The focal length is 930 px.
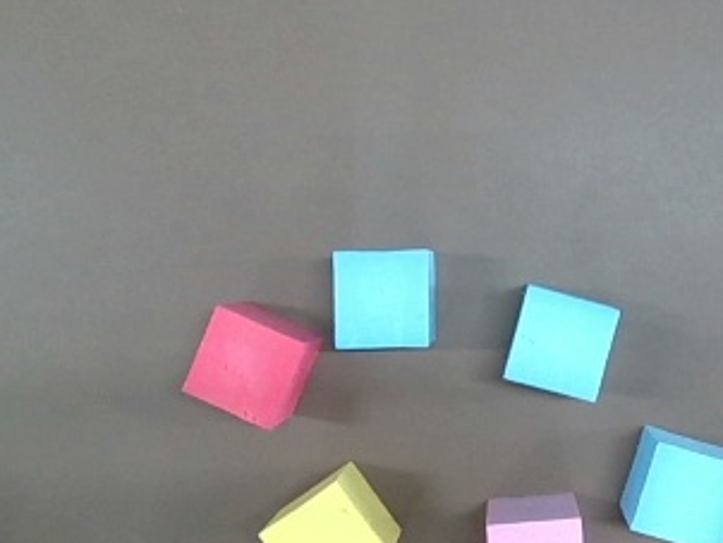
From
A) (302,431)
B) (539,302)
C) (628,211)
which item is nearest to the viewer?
(539,302)

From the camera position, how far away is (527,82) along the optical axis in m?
0.62

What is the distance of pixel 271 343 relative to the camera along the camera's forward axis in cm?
59.2

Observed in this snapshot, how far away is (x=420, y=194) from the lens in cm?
63.3

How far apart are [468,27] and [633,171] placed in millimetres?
146

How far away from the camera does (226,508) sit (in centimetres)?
66.0

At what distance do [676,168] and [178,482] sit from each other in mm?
406

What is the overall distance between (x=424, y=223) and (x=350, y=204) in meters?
0.05

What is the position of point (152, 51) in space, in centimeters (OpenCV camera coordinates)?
(-13.8, -14.7, 66.1)

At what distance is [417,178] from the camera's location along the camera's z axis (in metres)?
0.63

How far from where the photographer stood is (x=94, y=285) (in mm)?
672

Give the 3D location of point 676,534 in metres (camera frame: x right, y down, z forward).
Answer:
(0.197, 0.165, 0.551)

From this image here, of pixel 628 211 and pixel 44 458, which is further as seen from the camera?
pixel 44 458

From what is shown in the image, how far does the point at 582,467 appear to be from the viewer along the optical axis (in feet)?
2.02

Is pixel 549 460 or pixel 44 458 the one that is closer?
pixel 549 460

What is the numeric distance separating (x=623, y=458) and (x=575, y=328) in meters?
0.12

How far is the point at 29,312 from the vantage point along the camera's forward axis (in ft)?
2.23

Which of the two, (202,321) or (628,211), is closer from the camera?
(628,211)

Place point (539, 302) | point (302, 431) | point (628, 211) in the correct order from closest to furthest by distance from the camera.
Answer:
point (539, 302) → point (628, 211) → point (302, 431)

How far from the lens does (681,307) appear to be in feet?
1.98

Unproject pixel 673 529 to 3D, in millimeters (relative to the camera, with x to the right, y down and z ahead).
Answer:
(195, 162, 552)

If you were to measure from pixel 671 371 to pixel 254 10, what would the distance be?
1.218ft

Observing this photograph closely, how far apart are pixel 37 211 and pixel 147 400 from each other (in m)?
0.15
